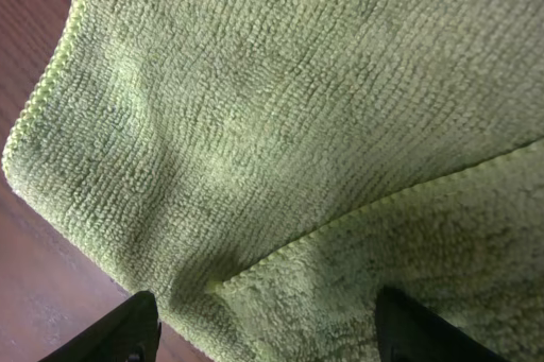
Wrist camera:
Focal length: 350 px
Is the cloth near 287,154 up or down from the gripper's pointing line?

up

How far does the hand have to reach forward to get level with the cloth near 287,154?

0.6 centimetres

